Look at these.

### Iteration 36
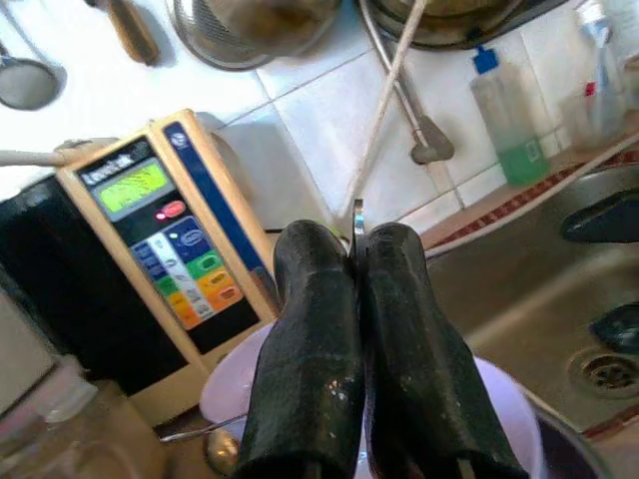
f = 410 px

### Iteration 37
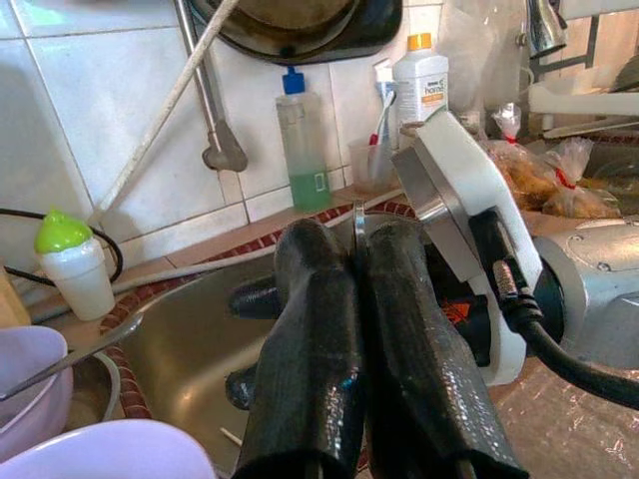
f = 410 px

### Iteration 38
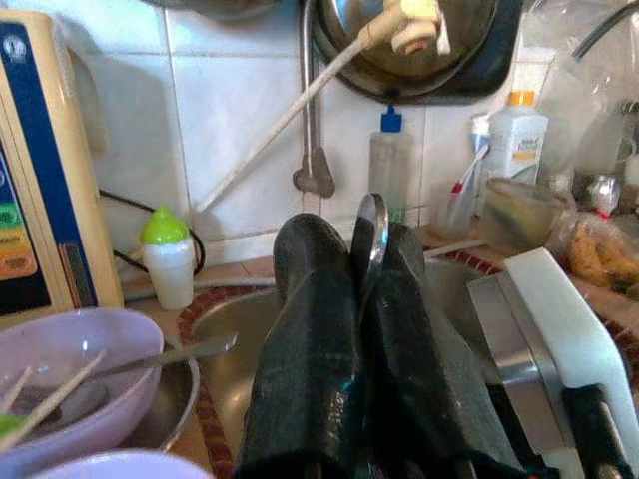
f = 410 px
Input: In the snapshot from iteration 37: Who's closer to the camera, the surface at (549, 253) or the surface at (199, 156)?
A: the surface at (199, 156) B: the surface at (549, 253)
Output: B
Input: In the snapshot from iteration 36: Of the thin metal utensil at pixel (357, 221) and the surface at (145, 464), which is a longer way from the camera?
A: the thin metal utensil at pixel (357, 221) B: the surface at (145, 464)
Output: B
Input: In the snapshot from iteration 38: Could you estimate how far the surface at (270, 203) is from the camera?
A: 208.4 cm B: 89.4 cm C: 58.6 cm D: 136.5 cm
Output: C
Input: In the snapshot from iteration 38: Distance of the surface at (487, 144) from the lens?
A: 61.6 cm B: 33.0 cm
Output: A
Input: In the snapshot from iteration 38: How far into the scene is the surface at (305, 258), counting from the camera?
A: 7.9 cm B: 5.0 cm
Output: A
